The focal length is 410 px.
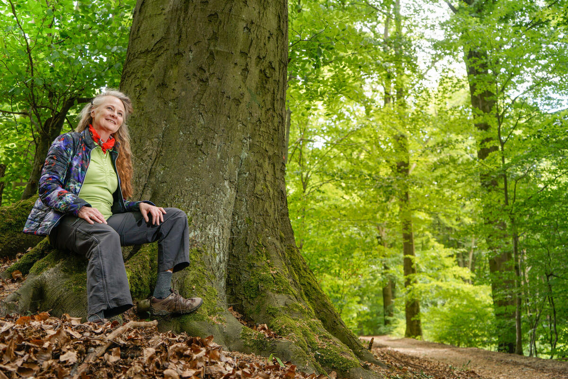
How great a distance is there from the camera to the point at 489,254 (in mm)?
10008

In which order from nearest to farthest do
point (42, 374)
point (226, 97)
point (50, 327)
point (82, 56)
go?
point (42, 374) → point (50, 327) → point (226, 97) → point (82, 56)

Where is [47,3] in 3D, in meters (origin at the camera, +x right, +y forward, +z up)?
(-3.50, 6.06, 2.76)

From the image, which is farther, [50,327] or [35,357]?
[50,327]

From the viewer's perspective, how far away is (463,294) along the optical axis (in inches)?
513

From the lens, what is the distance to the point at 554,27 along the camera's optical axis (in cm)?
982

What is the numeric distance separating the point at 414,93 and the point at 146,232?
36.1ft

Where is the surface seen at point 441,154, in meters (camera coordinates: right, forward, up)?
(5.55, 14.45, 1.23)

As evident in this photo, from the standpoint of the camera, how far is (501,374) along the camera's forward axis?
641cm

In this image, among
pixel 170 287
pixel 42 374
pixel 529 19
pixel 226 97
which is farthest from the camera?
pixel 529 19

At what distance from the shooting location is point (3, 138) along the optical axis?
699 cm

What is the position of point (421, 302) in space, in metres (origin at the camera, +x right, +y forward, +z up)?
(7.41, 22.16, -6.11)

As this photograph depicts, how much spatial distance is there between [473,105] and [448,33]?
8.93ft

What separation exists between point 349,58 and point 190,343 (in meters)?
5.88

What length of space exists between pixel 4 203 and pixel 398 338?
13269mm

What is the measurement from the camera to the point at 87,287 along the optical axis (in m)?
2.53

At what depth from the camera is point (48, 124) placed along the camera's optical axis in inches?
237

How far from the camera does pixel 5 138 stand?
6.91 meters

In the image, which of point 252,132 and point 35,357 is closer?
point 35,357

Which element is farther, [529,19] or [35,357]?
[529,19]

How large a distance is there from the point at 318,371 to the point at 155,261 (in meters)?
1.47

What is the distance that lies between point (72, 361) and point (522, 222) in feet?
27.2

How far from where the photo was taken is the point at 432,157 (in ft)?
50.4
